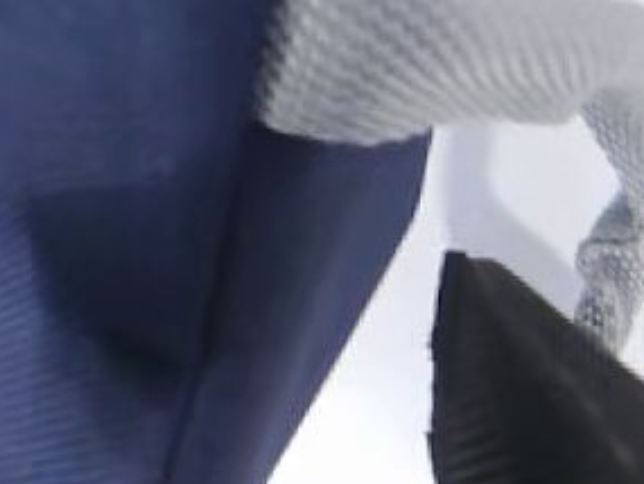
What's the range from the camera to the point at 500,344 in meters? A rough figure will do.
The point at 500,344 sits 0.10 m from the camera.
Camera distance of the point at 480,360 in meters? A rough figure will do.
Seen from the camera, the point at 480,360 lies at a depth of 0.11 m.
So how far away from us is the point at 425,258 in this picture in meters? A rough figure will do.
The point at 425,258 is at a depth of 0.26 m.
I'm checking: the point at 509,448 further than 0.05 m from the camera? (yes/no)
yes
The point at 306,482 is how far from the point at 638,387 in meters? A rough figure will do.
The point at 306,482 lies at a distance from the point at 638,387 of about 0.19 m.
Does the point at 306,482 or the point at 516,385 sit farther from the camera?
Of the pair the point at 306,482 and the point at 516,385, the one farther out is the point at 306,482.
What's the distance from my viewpoint to the point at 638,387 in meters? A rough figure will do.
Measured from the camera, the point at 638,387 is 0.10 m away.
Find the real distance, not the image one, between the point at 516,385 and the point at 425,258. Use meters. A rough figure will do.
The Euclidean distance from the point at 516,385 to the point at 425,258 measures 0.16 m.
